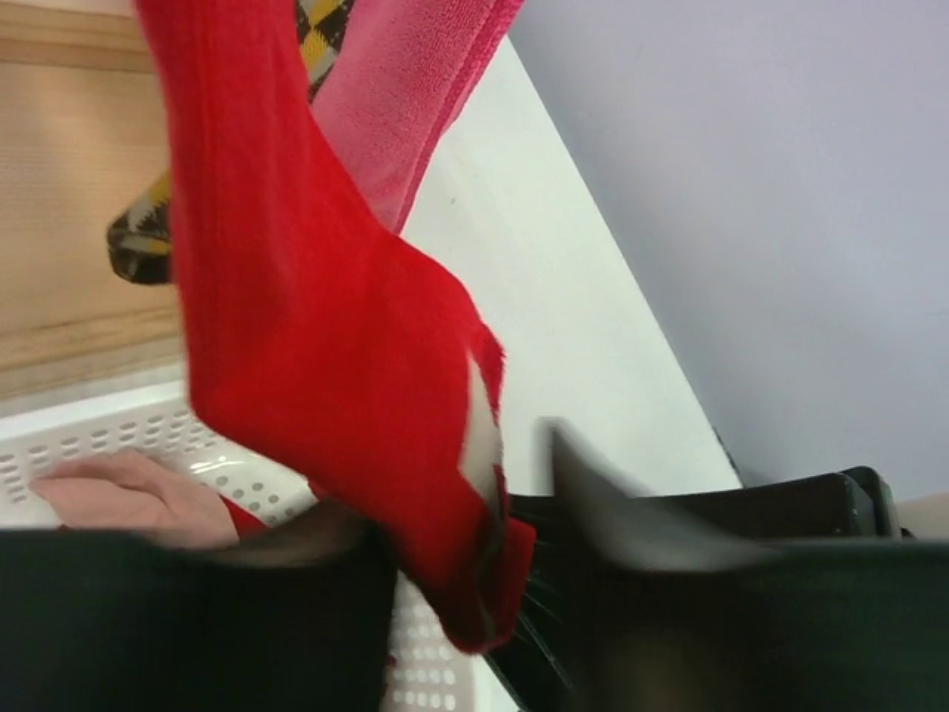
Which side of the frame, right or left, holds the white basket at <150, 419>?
left

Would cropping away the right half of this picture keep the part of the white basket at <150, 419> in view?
yes

